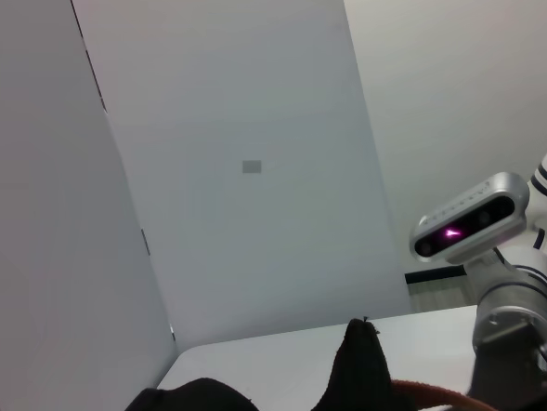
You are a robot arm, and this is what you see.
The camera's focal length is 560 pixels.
Is the point at (376,82) farther from the camera than the point at (28,327), or is it the other way around?
=> The point at (376,82) is the more distant one.
Depth estimate for the point at (511,89), please. Report lengths in meters.
=> Somewhere near 2.2 m.
Depth of the point at (363,288) from the viewer, in meters?
=> Close to 0.9 m.
The point at (106,61) is how far from the camera, in meters?
=> Approximately 0.9 m.
